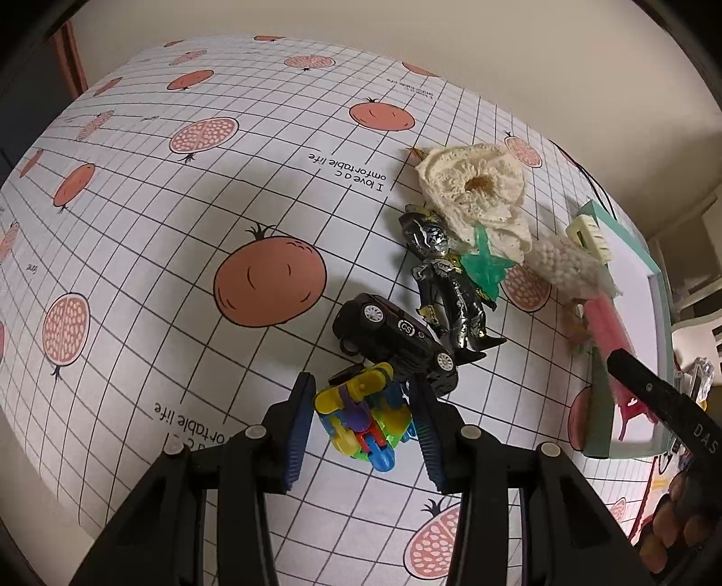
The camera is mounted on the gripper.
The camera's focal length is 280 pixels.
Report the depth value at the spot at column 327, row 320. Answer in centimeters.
16.2 cm

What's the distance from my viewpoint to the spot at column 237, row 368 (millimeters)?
143 mm

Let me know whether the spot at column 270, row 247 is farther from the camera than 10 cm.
Yes

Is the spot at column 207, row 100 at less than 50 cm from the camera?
Yes

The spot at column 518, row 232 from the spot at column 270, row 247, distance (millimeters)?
164 mm

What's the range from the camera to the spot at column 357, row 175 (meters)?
0.202 m

